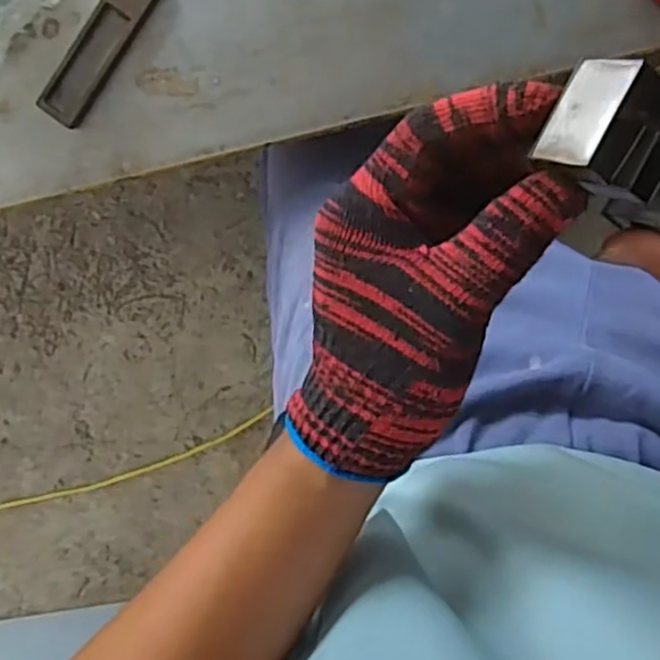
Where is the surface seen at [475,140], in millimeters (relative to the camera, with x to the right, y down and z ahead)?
(52, -67, 261)

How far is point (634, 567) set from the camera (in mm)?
305

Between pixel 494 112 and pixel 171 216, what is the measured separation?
105.9 centimetres

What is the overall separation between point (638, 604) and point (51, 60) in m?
0.449

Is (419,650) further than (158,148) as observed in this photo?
No

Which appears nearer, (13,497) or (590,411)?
(590,411)

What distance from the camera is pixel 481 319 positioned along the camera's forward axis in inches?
10.37

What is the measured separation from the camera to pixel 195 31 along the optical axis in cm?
46.9

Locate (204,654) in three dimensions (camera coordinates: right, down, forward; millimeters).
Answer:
(-50, 129, 318)

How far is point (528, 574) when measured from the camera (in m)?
0.315

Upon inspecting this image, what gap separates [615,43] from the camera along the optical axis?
0.450 metres

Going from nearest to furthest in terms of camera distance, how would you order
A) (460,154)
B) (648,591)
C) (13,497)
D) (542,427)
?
(460,154), (648,591), (542,427), (13,497)

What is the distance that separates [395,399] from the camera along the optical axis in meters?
0.273

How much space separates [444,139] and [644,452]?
0.244 meters

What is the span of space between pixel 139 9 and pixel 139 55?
0.090 ft

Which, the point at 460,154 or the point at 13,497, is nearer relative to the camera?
the point at 460,154

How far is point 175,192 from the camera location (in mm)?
1236

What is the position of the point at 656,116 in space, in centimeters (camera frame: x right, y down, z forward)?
(11.4, -7.5, 25.6)

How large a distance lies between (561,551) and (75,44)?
403mm

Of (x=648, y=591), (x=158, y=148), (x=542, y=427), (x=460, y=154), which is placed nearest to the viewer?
(x=460, y=154)

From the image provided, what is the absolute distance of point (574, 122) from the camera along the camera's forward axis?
0.766ft

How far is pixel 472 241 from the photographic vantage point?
259mm

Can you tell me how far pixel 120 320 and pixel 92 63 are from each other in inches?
34.46
